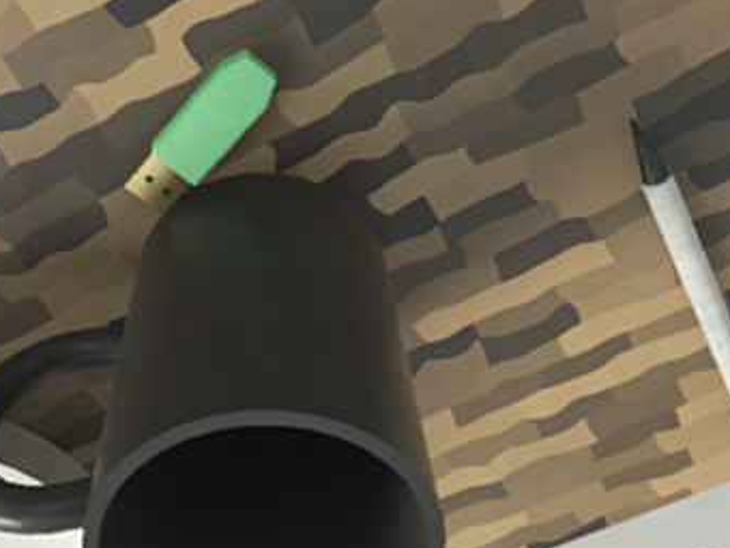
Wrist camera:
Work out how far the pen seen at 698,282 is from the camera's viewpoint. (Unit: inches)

about 10.3 inches

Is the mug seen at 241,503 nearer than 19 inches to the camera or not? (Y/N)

Y

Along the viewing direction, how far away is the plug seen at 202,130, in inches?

about 8.9 inches

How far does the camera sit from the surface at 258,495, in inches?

about 9.2 inches

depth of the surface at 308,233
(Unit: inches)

about 8.6 inches

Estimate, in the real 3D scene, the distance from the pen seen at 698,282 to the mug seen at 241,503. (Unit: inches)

about 5.1 inches

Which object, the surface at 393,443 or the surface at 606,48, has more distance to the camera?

the surface at 606,48

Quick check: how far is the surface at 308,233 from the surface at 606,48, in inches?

about 3.3 inches

